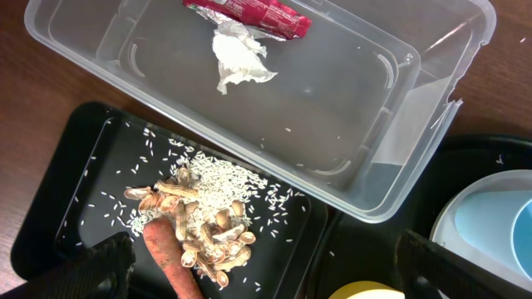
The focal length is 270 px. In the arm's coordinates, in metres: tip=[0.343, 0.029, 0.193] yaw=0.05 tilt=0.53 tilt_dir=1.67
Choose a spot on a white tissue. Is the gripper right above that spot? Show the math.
White tissue: pixel (237, 48)
Where the gripper would land: (270, 194)
Offset right in the picture ~ -0.032 m
Offset up in the picture ~ 0.143 m
Picture right, in the arm's axes = (cos(yaw), sin(yaw)) = (cos(0.05), sin(0.05)) = (0.999, 0.050)
Picture up, in the arm's axes = (-sin(yaw), cos(yaw)) = (-0.050, 0.999)
Move = offset right * picture right + offset up * picture up = -0.032 * (0.999, 0.050) + 0.143 * (-0.050, 0.999) = (-0.039, 0.141) m
New position = tip + move = (0.343, 0.029) + (-0.039, 0.141) = (0.304, 0.170) m
Length of the move = sqrt((-0.039)**2 + 0.141**2) = 0.146 m
Lined up (within 0.02 m)? 0.146 >= 0.02, so no
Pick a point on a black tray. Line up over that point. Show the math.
Black tray: pixel (102, 146)
Where the gripper would land: (270, 194)
Offset right in the picture ~ -0.190 m
Offset up in the picture ~ 0.052 m
Picture right, in the arm's axes = (cos(yaw), sin(yaw)) = (cos(0.05), sin(0.05)) = (0.999, 0.050)
Picture up, in the arm's axes = (-sin(yaw), cos(yaw)) = (-0.050, 0.999)
Move = offset right * picture right + offset up * picture up = -0.190 * (0.999, 0.050) + 0.052 * (-0.050, 0.999) = (-0.192, 0.042) m
New position = tip + move = (0.343, 0.029) + (-0.192, 0.042) = (0.151, 0.071) m
Length of the move = sqrt((-0.192)**2 + 0.042**2) = 0.197 m
Already lined up (within 0.02 m)? 0.197 >= 0.02, so no
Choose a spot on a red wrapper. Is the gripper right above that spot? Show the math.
Red wrapper: pixel (264, 13)
Where the gripper would land: (270, 194)
Offset right in the picture ~ -0.007 m
Offset up in the picture ~ 0.198 m
Picture right, in the arm's axes = (cos(yaw), sin(yaw)) = (cos(0.05), sin(0.05)) = (0.999, 0.050)
Picture up, in the arm's axes = (-sin(yaw), cos(yaw)) = (-0.050, 0.999)
Move = offset right * picture right + offset up * picture up = -0.007 * (0.999, 0.050) + 0.198 * (-0.050, 0.999) = (-0.017, 0.197) m
New position = tip + move = (0.343, 0.029) + (-0.017, 0.197) = (0.326, 0.226) m
Length of the move = sqrt((-0.017)**2 + 0.197**2) = 0.198 m
Lined up (within 0.02 m)? 0.198 >= 0.02, so no
